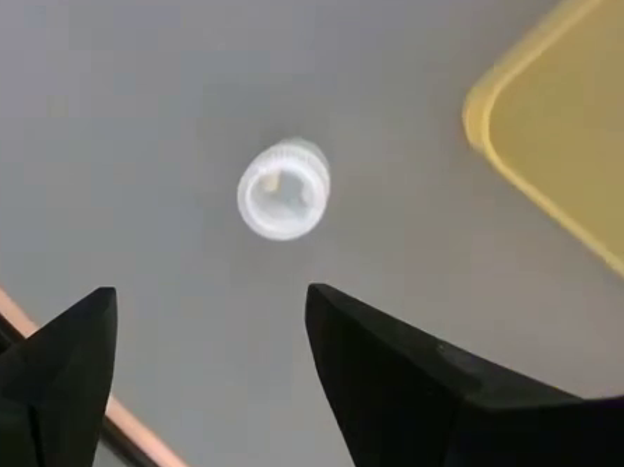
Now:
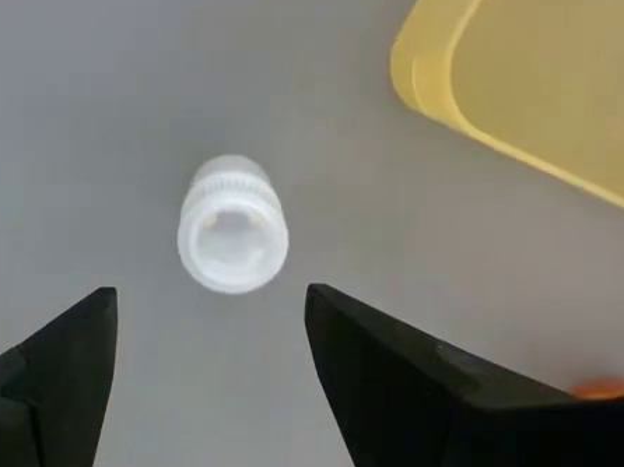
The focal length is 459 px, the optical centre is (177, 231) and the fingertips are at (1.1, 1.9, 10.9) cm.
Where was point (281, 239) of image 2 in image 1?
[320, 207]
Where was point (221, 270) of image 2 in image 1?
[266, 219]
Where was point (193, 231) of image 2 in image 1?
[255, 179]
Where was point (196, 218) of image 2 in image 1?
[261, 169]
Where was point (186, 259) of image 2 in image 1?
[241, 201]
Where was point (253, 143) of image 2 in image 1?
[327, 137]
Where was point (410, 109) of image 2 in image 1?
[467, 141]
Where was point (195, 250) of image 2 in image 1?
[250, 196]
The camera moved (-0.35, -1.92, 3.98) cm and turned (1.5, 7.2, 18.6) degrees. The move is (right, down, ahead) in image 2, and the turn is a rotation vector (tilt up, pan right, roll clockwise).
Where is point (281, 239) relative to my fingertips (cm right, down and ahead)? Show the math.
Match in image 1: (320, 207)
Lens distortion: small
Without the rotation = (320, 207) rotated by (-1.5, -7.2, -18.6) degrees = (247, 185)
Disparity in y = 185 - 239 = -54 px
Pixels from centre = 185 - 231 = -46 px
Depth = (focal length * move down - pixels from centre * move ahead) / disparity = (459 * (-1.92) - (-46) * 3.98) / (-54) = (-881.28 - (-183.08)) / (-54) = -698.2 / (-54) = 12.9 cm
Right of the camera = (x - centre x) * depth / focal length = (281 - 177) * 12.9 / 459 = 2.9 cm
Down from the camera = (y - centre y) * depth / focal length = (239 - 231) * 12.9 / 459 = 0.2 cm
Offset = (right, down, depth) - fingertips = (2.9, 0.2, 12.9) - (1.1, 1.9, 10.9) = (1.8, -1.7, 2.0) cm
Between the fingers? no
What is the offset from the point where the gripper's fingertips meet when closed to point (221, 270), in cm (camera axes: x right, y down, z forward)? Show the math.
Match in image 1: (266, 219)
Lens distortion: small
Without the rotation = (266, 219) rotated by (-1.5, -7.2, -18.6) degrees = (202, 213)
Disparity in y = 213 - 270 = -57 px
Pixels from centre = 213 - 231 = -18 px
Depth = (focal length * move down - pixels from centre * move ahead) / disparity = (459 * (-1.92) - (-18) * 3.98) / (-57) = (-881.28 - (-71.64)) / (-57) = -809.64 / (-57) = 14.2 cm
Right of the camera = (x - centre x) * depth / focal length = (221 - 177) * 14.2 / 459 = 1.4 cm
Down from the camera = (y - centre y) * depth / focal length = (270 - 231) * 14.2 / 459 = 1.2 cm
Offset = (right, down, depth) - fingertips = (1.4, 1.2, 14.2) - (1.1, 1.9, 10.9) = (0.3, -0.7, 3.3) cm
Between the fingers? no
